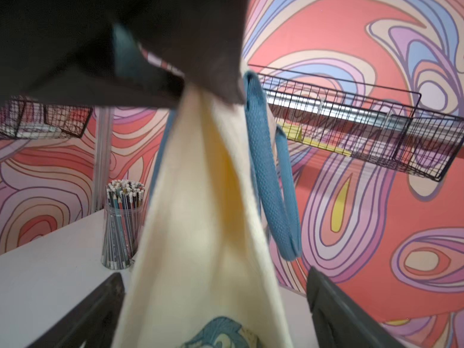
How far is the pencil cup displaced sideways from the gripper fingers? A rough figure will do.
Left: 22 centimetres.

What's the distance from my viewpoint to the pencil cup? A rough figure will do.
46 centimetres.

